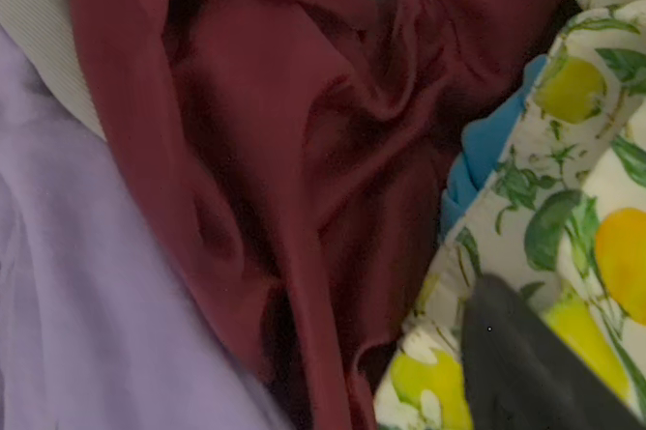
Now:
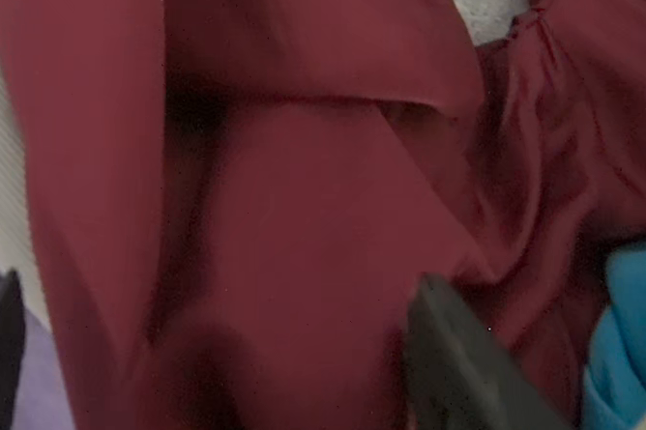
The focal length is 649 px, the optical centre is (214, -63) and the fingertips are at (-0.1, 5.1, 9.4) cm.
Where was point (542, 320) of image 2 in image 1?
[414, 148]
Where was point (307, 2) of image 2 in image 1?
out of view
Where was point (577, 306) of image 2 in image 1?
[440, 155]
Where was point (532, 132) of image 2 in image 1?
[411, 41]
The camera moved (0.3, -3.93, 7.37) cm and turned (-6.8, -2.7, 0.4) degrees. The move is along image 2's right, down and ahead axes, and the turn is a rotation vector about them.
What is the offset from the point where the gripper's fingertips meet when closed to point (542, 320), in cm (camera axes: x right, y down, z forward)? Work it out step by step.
Match in image 1: (414, 148)
Lens distortion: small
With the camera's turn undone = (414, 148) rotated by (6.8, 2.7, -0.4) degrees = (442, 67)
Disparity in y = 67 − 320 = -253 px
Pixels from centre = 67 − (-63) = 130 px
Depth = (focal length × move down − pixels from centre × move ahead) ÷ disparity = (649 × (-3.93) − 130 × 7.37) ÷ (-253) = (-2550.57 − 958.1) ÷ (-253) = -3508.67 ÷ (-253) = 13.9 cm
Right of the camera ≈ 7.0 cm
Down from the camera ≈ 7.7 cm
Offset = (right, down, depth) − fingertips = (7.0, 7.7, 13.9) − (-0.1, 5.1, 9.4) = (7.1, 2.6, 4.5) cm
Would closing now pinch that exact spot? no
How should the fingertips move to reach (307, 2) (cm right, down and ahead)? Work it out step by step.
Match in image 1: out of view, so can't triangulate
Estimated depth ≈ 13.1 cm
Right of the camera = (x − centre x) × depth ÷ focal length = (307 − 214) × 13.1 ÷ 649 = 1.9 cm
Down from the camera = (y − centre y) × depth ÷ focal length = (2 − (-63)) × 13.1 ÷ 649 = 1.3 cm
Offset = (right, down, depth) − fingertips = (1.9, 1.3, 13.1) − (-0.1, 5.1, 9.4) = (2.0, -3.8, 3.7) cm
Would closing now pinch that exact spot? no
